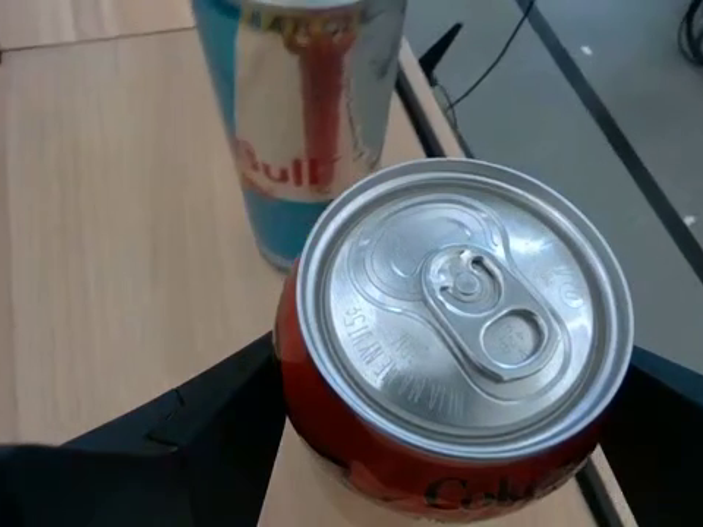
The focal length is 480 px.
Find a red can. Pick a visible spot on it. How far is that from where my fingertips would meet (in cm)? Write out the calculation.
Where the fingertips would meet: pixel (441, 347), depth: about 10.9 cm
Red can: pixel (460, 337), depth: about 7.0 cm
Forward = object depth - fingertip depth = 7.0 - 10.9 = -3.9 cm
Right of the fingertips: about -0.1 cm
Down from the fingertips: about -0.8 cm
Straight-line distance = sqrt(forward^2 + right^2 + down^2) = sqrt((-3.9)^2 + (-0.1)^2 + (-0.8)^2) = 4.0 cm
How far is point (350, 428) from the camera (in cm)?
6.8
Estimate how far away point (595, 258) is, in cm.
8.0
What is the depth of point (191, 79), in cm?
25.9
